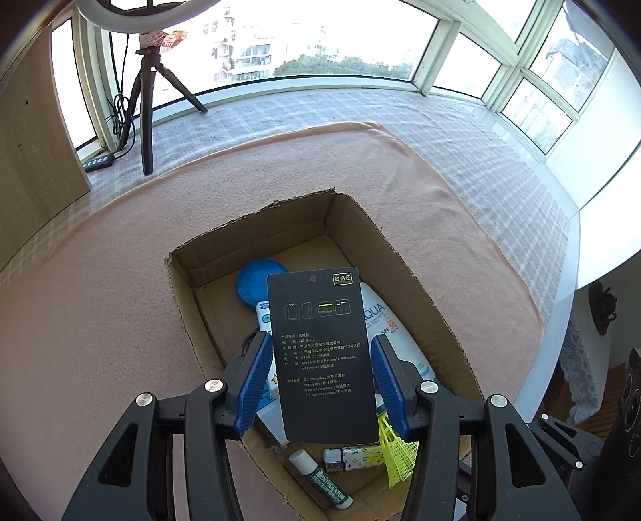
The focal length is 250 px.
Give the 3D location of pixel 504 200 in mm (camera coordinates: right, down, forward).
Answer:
(418, -170, 435)

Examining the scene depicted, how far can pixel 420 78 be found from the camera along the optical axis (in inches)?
23.90

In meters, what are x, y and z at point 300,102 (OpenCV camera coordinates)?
(-0.046, -0.361, 0.430)

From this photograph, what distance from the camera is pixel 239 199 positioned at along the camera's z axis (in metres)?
0.279

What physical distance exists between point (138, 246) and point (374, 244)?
0.850 feet

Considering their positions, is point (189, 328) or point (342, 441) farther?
point (189, 328)

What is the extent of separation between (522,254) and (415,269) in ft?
0.953

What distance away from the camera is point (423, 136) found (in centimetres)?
46.6

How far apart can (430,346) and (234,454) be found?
19.8 cm

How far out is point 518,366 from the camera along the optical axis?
0.252 metres

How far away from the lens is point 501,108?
36.35 inches

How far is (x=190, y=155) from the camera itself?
304 millimetres

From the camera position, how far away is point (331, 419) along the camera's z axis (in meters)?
0.113

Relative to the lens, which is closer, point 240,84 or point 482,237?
point 482,237

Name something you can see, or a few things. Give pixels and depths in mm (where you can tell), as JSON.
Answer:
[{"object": "blue round lid", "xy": [256, 280], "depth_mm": 214}, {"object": "wooden panel", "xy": [31, 132]}, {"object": "pink cloth", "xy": [100, 320]}, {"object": "open cardboard box", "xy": [424, 296], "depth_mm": 193}, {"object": "checked tablecloth", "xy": [460, 132], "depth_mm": 553}, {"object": "black tripod", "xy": [148, 95], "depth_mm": 210}]

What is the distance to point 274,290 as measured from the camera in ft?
0.428

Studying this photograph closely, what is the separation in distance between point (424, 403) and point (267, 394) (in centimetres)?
13.8

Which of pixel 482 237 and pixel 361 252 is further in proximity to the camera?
pixel 482 237
